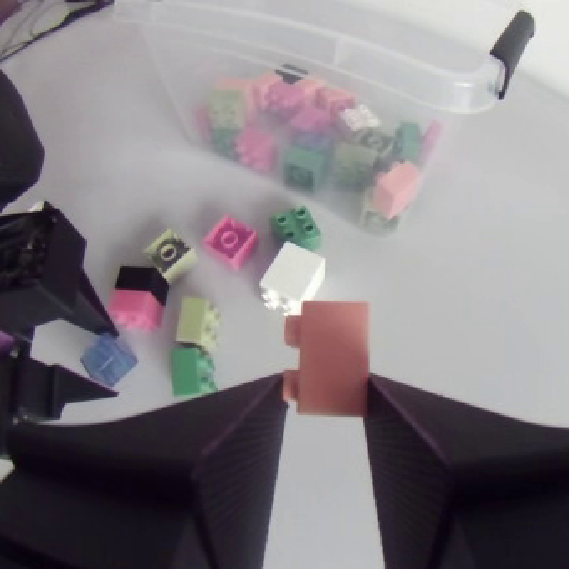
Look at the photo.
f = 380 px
The physical width of the white brick located at (293, 273) comes out to 3.7 cm.
Measured end to end, the red brick located at (337, 343) is approximately 3.1 cm.
The breadth of the red brick located at (337, 343) is about 1.9 cm.
The white brick located at (293, 273) has a depth from the camera of 26.3 cm.
The white brick located at (293, 273) lies at a distance from the red brick located at (337, 343) of about 16.4 cm.
